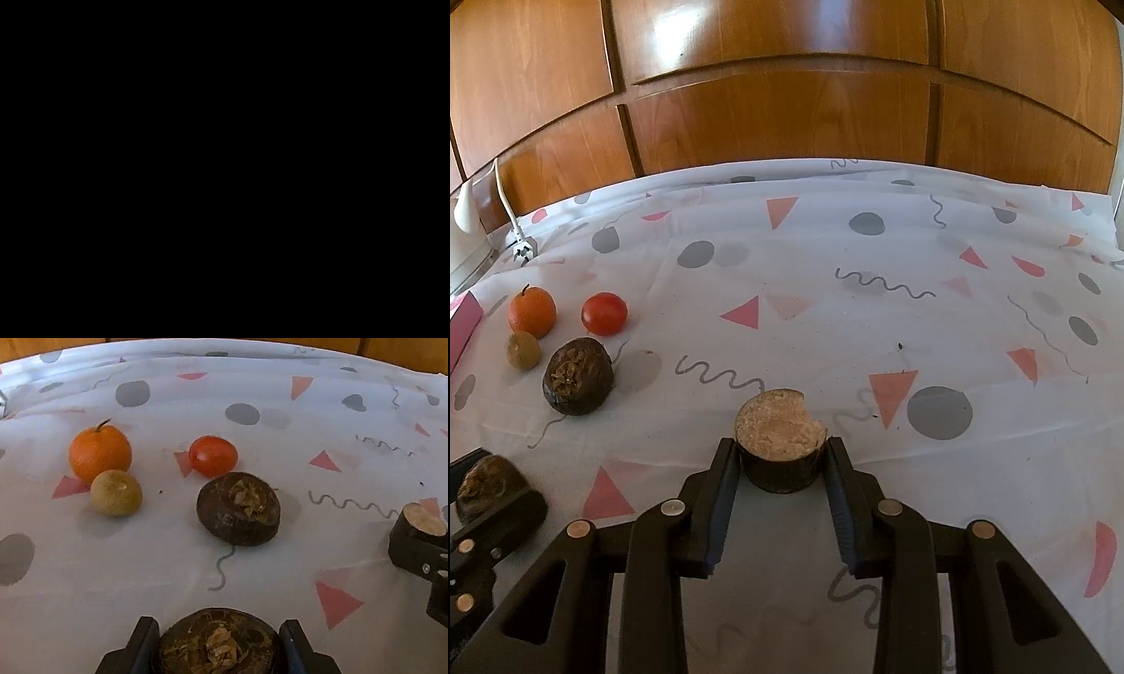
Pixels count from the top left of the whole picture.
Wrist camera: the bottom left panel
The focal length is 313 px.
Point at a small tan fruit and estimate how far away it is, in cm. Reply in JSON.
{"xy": [115, 493], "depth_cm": 15.1}
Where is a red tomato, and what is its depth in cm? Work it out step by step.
Position in the image: (211, 456)
Edges: (189, 464), (236, 447)
Span in pixels = √((236 − 189)² + (464 − 447)²) = 50 px
True span ≈ 3.0 cm
Distance = focal length × true span / span in pixels = 313 × 3.0 / 50 = 18.8 cm
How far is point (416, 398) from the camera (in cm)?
29.6
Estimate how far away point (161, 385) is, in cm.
24.4
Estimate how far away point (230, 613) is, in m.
0.108
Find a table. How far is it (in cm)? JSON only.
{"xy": [372, 431], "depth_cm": 26.3}
